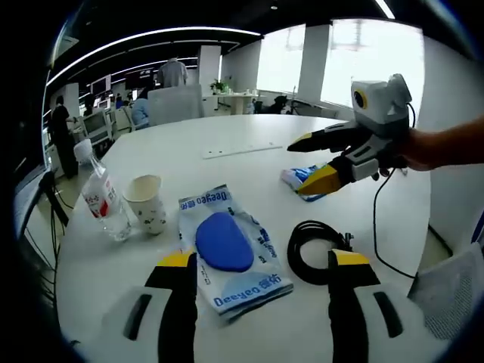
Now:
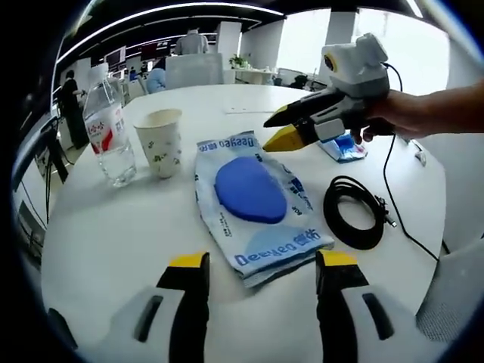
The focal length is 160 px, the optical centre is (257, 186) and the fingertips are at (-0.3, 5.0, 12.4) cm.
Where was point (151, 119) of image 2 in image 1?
[137, 184]
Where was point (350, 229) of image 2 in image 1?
[309, 269]
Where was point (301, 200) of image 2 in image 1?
[266, 249]
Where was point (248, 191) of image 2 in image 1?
[222, 246]
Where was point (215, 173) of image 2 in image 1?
[195, 231]
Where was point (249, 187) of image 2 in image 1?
[222, 243]
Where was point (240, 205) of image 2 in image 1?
[216, 258]
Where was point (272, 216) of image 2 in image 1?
[241, 266]
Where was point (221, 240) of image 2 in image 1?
[203, 287]
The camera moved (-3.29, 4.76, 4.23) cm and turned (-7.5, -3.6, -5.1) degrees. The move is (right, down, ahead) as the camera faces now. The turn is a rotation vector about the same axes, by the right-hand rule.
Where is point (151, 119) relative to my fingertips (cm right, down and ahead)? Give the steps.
Match in image 1: (137, 184)
Lens distortion: too large to triangulate
Depth by eye ≈ 17.8 cm
Right of the camera ≈ -15.1 cm
Down from the camera ≈ -9.6 cm
Offset = (right, down, depth) - fingertips = (-15.1, -9.6, 17.8) - (-0.3, 5.0, 12.4) = (-14.8, -14.6, 5.4) cm
Between the fingers? no
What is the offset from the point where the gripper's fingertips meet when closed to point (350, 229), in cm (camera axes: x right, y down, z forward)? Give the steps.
Match in image 1: (309, 269)
Lens distortion: too large to triangulate
Depth by eye ≈ 16.1 cm
Right of the camera ≈ 11.0 cm
Down from the camera ≈ 5.1 cm
Offset = (right, down, depth) - fingertips = (11.0, 5.1, 16.1) - (-0.3, 5.0, 12.4) = (11.3, 0.1, 3.7) cm
Between the fingers? no
